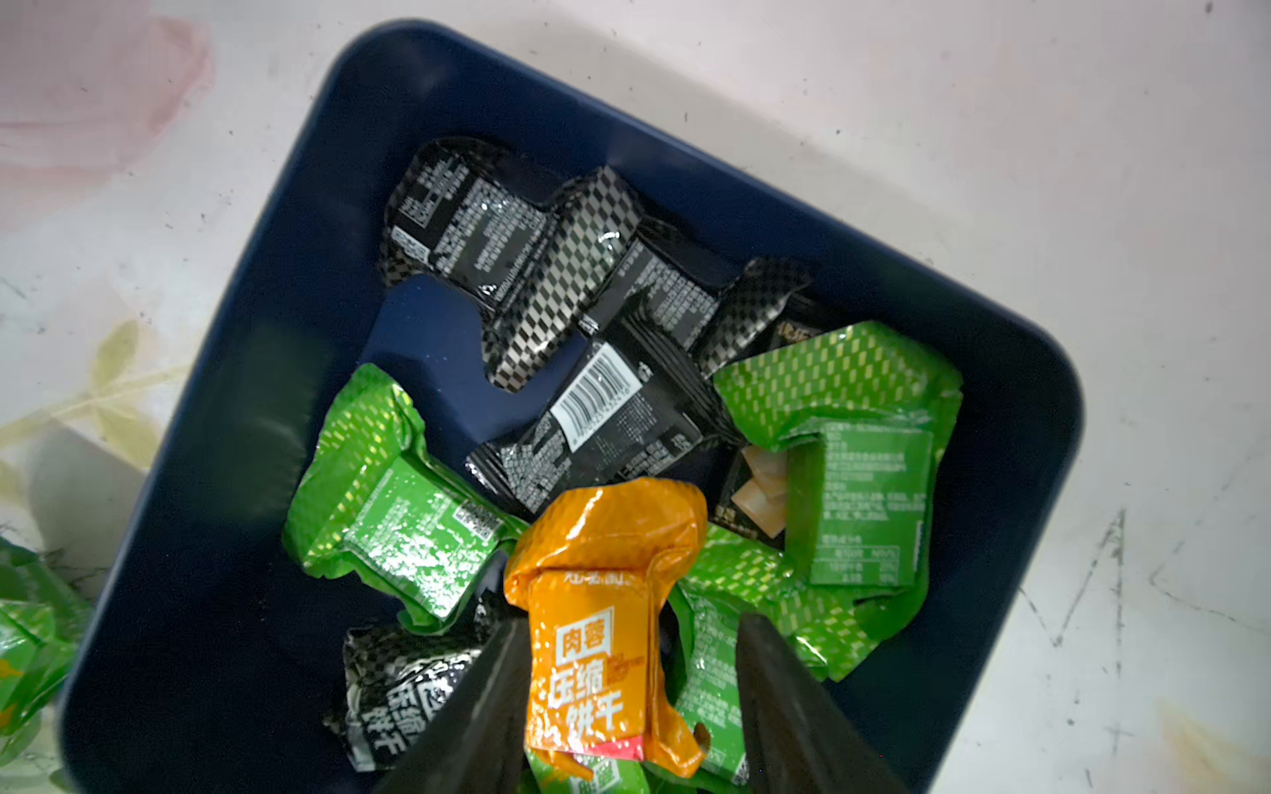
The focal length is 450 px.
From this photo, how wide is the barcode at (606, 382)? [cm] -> 1.4 centimetres
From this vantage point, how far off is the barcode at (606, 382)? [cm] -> 11.8 centimetres
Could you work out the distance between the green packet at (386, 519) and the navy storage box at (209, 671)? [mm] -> 65 millimetres
